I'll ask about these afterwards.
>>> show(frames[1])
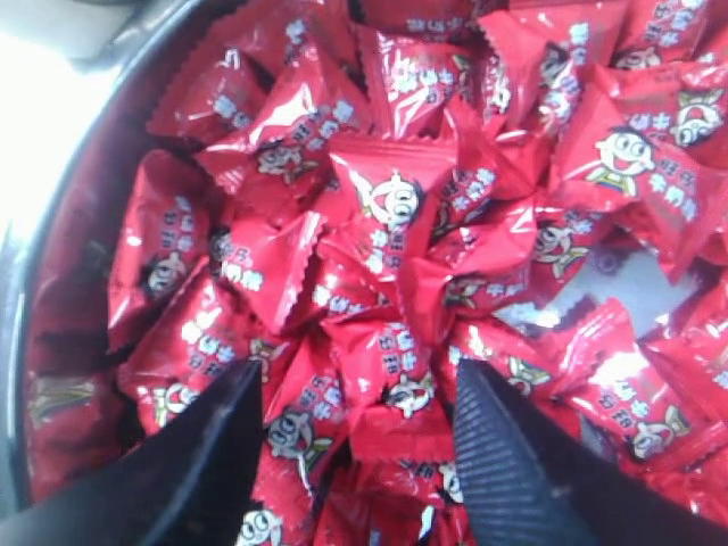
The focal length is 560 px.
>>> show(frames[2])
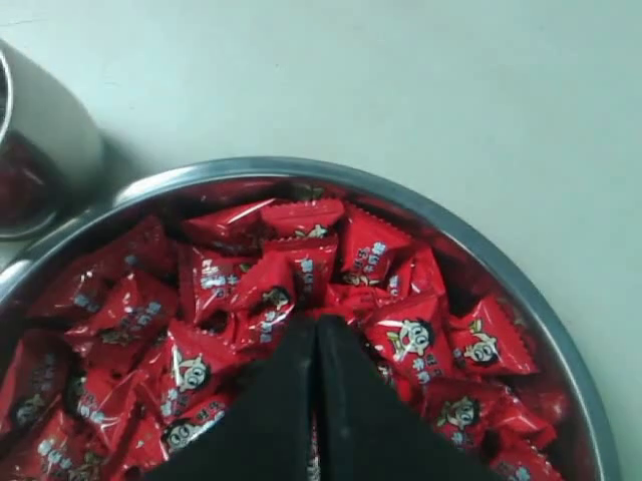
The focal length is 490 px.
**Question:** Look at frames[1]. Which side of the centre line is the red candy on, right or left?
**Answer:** left

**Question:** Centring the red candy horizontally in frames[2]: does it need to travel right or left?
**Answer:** left

